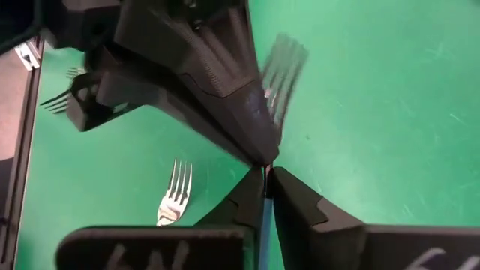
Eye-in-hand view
Question: Do I correct left or right to get aligned with the fork at x=174, y=202? Answer in JSON.
Answer: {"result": "left"}

Question: Please report the up or down distance, in the wrist camera image, between the gripper's pointing line and the fork at x=174, y=202. Give it in millimetres. Answer in JSON. Positive means up.
Answer: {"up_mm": -91}

Question: tcp to the fork at x=174, y=202 along the approach axis, how far
Give it in millimetres. Answer in JSON.
Answer: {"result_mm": 106}

